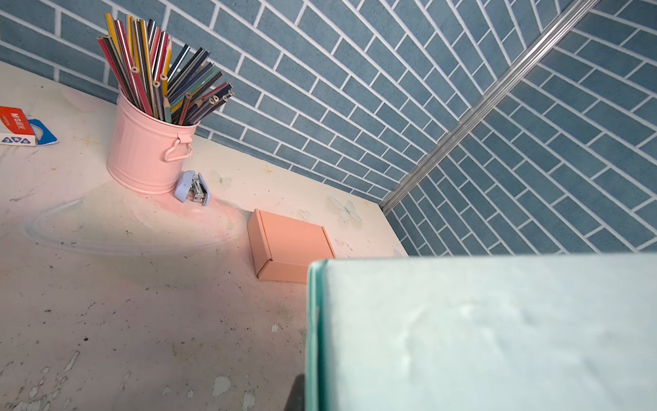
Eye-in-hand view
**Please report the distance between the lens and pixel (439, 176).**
903 millimeters

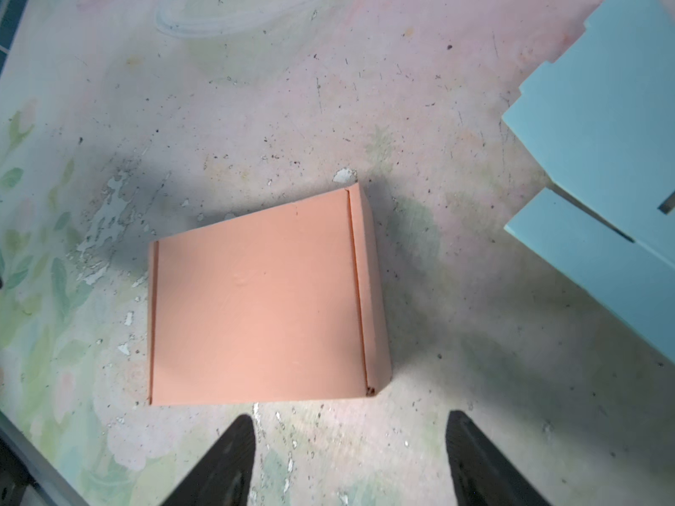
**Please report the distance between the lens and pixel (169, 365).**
180 millimeters

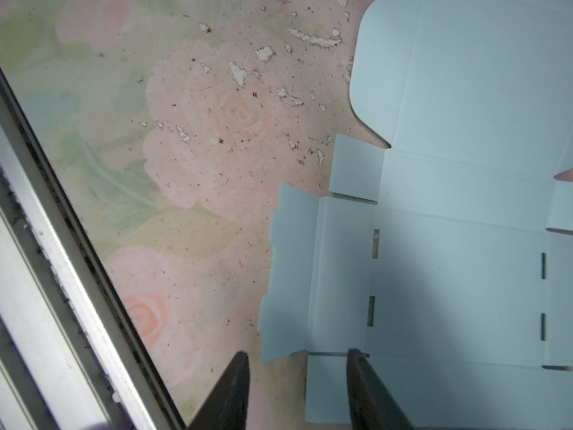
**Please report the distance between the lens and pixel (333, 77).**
184 millimeters

